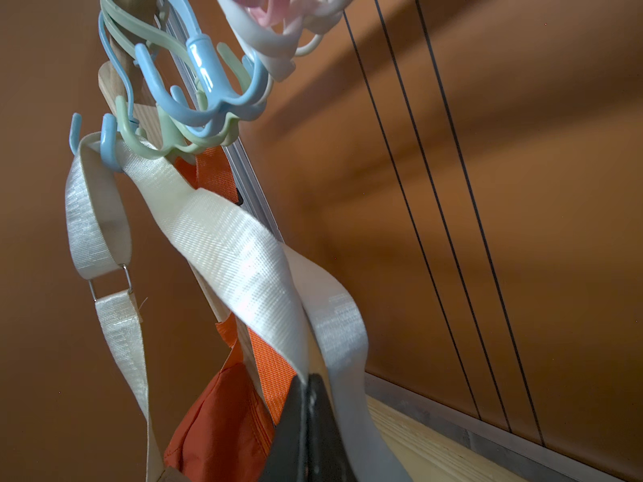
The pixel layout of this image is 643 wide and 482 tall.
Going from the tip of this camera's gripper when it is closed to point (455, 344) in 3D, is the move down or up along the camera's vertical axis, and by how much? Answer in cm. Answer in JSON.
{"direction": "down", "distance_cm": 8.5}

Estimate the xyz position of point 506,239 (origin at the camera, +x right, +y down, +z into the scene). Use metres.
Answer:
(0.185, -0.002, 0.283)

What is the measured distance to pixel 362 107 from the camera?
32.4cm

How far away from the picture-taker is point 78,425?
0.391 meters

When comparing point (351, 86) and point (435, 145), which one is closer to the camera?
point (435, 145)

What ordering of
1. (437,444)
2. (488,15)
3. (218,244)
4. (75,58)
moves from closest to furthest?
(218,244) < (488,15) < (437,444) < (75,58)

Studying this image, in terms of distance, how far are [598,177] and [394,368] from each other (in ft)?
1.321

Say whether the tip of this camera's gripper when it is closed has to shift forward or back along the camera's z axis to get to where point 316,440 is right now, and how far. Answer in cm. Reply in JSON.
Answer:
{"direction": "back", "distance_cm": 2.9}

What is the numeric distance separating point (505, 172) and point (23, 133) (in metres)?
0.617

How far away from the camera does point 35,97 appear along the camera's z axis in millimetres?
375

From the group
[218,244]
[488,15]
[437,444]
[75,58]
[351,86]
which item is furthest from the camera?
[75,58]

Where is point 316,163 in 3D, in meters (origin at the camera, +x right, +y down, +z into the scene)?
(-0.009, -0.112, 0.416)

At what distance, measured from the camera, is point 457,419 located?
43.1 centimetres

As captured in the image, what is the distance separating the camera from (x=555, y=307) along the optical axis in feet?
0.924

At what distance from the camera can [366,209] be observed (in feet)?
1.273

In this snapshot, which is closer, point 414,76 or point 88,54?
point 414,76

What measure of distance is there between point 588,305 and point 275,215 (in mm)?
472

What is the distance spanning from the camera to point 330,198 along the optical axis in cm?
42.8

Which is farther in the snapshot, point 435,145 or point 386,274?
point 386,274

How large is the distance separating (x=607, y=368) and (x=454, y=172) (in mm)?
226

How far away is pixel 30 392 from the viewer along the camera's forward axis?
0.360m

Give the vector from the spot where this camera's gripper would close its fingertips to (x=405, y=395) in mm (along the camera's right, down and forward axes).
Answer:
(155, 211, 407)

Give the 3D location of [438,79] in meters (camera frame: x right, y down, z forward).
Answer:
(0.110, -0.143, 0.260)

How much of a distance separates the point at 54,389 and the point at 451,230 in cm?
58.0

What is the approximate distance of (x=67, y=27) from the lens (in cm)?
40.2

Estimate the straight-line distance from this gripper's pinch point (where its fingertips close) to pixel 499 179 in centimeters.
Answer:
26.1

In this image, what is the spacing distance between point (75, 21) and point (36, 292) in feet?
1.322
